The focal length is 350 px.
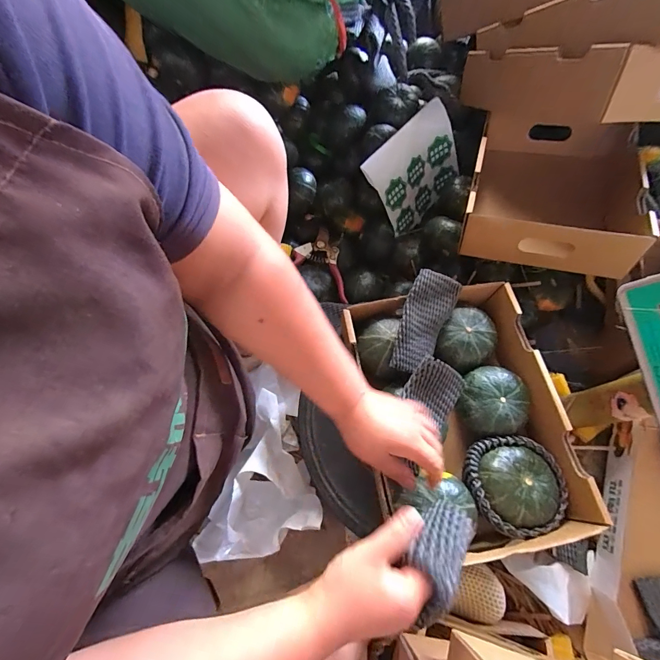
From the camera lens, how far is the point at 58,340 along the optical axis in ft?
0.469

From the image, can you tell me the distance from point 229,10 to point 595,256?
0.645 metres

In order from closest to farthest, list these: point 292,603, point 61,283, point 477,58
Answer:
point 61,283, point 292,603, point 477,58

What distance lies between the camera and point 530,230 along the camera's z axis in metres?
0.534

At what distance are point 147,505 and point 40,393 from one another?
0.331 ft

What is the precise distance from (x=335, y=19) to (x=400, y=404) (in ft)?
1.999

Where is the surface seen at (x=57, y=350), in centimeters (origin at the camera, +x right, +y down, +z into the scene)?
(-11.1, 0.9, 14.3)

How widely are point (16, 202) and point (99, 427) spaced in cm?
9.1

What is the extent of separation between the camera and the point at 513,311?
514mm

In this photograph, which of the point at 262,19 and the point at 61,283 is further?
the point at 262,19

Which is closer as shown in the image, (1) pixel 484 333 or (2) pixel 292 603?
(2) pixel 292 603

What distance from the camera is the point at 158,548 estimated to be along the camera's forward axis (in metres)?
0.296

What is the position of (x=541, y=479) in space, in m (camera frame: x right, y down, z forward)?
(0.276, 0.196, 0.444)

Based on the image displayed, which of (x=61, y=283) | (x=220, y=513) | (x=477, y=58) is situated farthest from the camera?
(x=477, y=58)

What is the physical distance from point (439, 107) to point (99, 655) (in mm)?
860

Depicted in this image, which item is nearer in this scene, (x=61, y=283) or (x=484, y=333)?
(x=61, y=283)

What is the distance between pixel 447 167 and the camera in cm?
74.6

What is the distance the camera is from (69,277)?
0.139 metres

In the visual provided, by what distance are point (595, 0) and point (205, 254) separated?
0.654m

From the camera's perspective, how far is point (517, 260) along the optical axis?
583 mm

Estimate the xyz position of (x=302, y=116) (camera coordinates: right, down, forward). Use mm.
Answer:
(-60, -476, 792)

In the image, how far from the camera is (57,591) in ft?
0.480

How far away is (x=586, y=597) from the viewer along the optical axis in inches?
20.37
